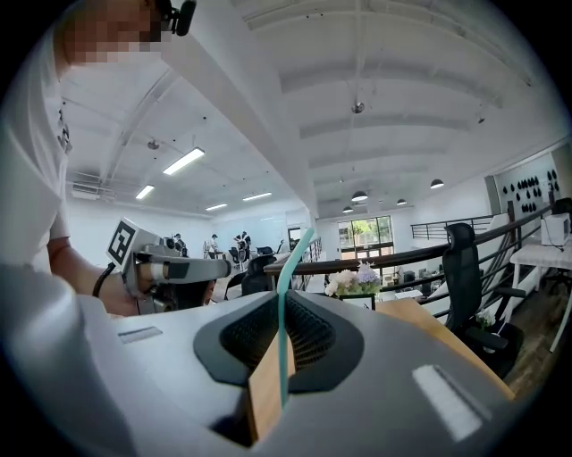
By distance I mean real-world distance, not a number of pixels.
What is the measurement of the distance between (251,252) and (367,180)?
18.490ft

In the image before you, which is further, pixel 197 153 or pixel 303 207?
pixel 303 207

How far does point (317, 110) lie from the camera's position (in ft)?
7.182

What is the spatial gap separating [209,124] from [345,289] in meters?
3.434

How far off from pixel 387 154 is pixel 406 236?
14.308 ft

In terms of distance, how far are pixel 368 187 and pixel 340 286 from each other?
637.2 centimetres

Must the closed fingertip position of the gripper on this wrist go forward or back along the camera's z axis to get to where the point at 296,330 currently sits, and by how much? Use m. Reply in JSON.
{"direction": "back", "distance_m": 0.018}

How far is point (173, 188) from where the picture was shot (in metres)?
4.407

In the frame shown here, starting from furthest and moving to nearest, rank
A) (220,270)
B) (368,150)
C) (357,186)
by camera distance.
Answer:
(357,186)
(368,150)
(220,270)

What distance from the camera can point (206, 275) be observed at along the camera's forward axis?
14.7 centimetres

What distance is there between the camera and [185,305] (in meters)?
0.160

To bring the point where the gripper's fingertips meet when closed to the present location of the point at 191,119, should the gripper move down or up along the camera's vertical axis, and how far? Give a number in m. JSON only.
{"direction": "up", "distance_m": 2.172}

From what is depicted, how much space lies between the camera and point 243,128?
987mm

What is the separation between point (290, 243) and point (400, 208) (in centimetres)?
581.1

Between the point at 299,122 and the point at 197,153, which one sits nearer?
the point at 197,153

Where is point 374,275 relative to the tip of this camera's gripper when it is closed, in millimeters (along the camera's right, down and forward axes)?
(362, 141, 356)

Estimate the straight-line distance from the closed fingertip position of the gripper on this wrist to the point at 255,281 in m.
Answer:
1.109

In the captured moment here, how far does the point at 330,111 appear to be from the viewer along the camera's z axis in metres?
2.203

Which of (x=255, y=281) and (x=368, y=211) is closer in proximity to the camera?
(x=255, y=281)

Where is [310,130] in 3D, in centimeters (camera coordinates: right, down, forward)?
(59.3, -228.2, 278.2)

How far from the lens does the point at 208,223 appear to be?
597.1 cm

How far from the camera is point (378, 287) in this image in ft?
1.521

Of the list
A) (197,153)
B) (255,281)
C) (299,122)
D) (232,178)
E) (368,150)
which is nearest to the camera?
(255,281)

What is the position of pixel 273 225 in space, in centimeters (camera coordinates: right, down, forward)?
(-52.6, -5.7, 562.3)

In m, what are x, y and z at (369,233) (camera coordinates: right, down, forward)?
(3.986, 0.318, 5.806)

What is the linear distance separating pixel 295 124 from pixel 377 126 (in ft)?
6.646

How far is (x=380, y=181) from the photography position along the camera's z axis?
16.119 ft
